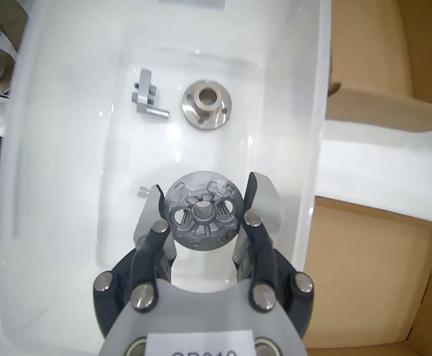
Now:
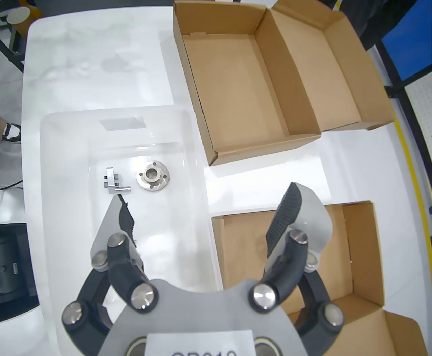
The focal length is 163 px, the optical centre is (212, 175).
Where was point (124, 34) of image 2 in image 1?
out of view
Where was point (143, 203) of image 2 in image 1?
[183, 143]
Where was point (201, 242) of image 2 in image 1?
hidden
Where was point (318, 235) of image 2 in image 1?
moved
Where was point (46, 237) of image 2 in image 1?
[39, 152]
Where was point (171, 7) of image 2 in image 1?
out of view
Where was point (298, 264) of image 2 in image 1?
on the gripper
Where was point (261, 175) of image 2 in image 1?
[363, 156]
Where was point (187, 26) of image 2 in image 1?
out of view
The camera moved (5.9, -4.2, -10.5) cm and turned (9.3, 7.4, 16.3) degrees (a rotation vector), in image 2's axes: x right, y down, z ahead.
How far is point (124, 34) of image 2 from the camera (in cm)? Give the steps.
Match in image 1: out of view, so can't triangulate
Depth ≈ 32.4 cm
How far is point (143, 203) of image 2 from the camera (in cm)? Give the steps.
Match in image 1: (183, 143)
Lens distortion: small
With the camera's turn undone = (183, 143) rotated by (-9.3, -7.4, -16.3) degrees = (157, 181)
Parallax in y = 181 − 203 = -22 px
Pixels from centre = 181 − 175 = 6 px
Depth = (focal length × move down − pixels from centre × move ahead) / parallax = (163 × (-4.2) − 6 × (-10.5)) / (-22) = (-684.6 − (-63)) / (-22) = -621.6 / (-22) = 28.3 cm
